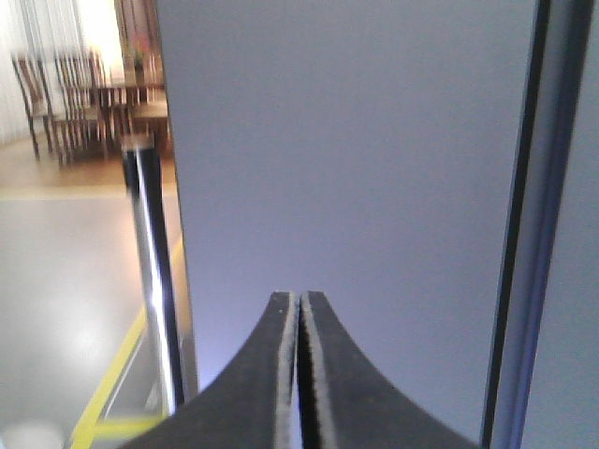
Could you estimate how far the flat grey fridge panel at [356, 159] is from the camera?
51.8 cm

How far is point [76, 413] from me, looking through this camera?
144.1 cm

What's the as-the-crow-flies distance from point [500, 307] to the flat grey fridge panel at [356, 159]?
26.8 cm

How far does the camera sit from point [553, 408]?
62.0 cm

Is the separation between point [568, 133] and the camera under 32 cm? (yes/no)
no

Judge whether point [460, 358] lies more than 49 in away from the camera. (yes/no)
no

